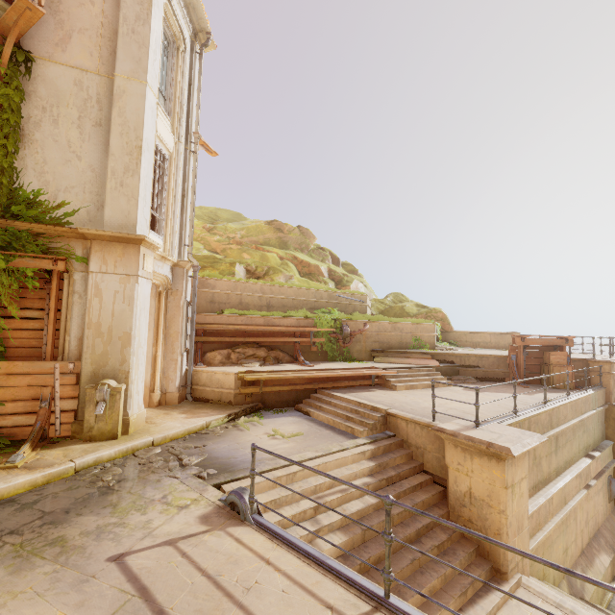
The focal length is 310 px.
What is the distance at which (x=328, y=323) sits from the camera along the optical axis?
14.0 m

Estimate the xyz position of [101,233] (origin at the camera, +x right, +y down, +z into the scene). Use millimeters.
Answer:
(-4574, -1653, 6824)

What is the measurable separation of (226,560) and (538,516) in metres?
8.18

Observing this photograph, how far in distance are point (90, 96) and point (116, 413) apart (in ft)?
24.2

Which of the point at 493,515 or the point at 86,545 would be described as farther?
the point at 493,515

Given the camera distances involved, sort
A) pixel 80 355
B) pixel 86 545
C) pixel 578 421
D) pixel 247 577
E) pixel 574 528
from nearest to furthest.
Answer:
pixel 247 577, pixel 86 545, pixel 80 355, pixel 574 528, pixel 578 421

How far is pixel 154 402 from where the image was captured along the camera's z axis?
30.4ft

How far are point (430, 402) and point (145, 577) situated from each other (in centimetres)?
837

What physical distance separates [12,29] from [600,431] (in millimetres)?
21292

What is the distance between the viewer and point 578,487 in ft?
31.4

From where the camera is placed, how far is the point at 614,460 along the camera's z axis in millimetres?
12156

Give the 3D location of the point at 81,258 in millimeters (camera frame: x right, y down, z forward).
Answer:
(-5042, -1081, 6852)

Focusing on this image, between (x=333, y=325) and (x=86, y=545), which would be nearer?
(x=86, y=545)

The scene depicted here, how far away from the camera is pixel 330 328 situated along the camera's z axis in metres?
14.0

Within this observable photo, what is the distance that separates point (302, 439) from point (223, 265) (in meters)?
12.4

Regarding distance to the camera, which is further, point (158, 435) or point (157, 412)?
point (157, 412)

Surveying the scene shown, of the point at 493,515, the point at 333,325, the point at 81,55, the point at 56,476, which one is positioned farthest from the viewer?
the point at 333,325

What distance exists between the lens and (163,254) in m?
8.79

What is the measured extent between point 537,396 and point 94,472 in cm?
1320

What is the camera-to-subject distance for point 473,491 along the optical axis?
6062mm

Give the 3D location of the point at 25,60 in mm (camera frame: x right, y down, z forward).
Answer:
(-6209, -5447, 6770)

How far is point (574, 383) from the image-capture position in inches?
493

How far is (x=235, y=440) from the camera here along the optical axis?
732 cm
